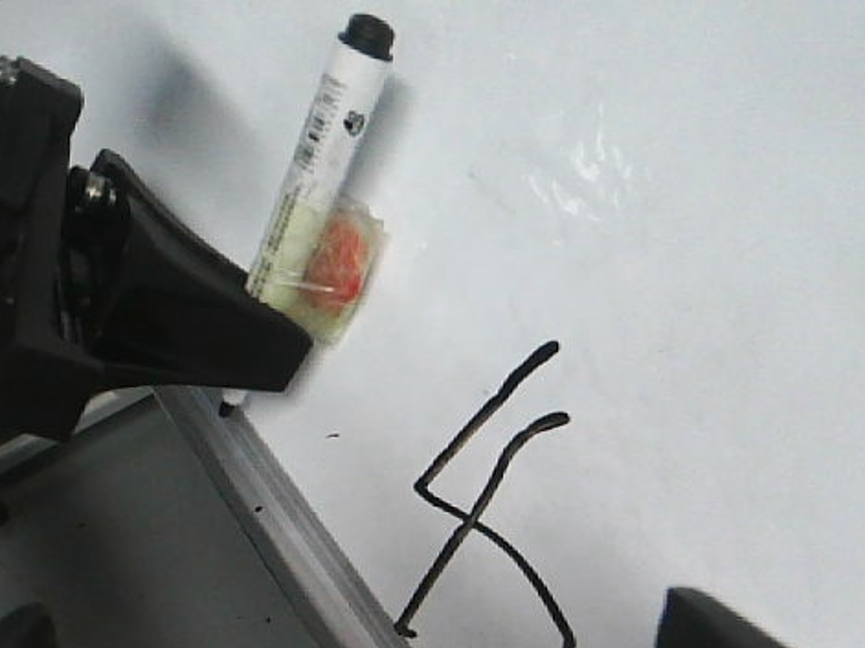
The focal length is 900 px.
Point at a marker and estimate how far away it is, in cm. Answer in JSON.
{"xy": [344, 101], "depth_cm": 25.3}
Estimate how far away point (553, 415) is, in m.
0.236
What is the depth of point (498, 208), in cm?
24.6
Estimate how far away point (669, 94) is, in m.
0.215
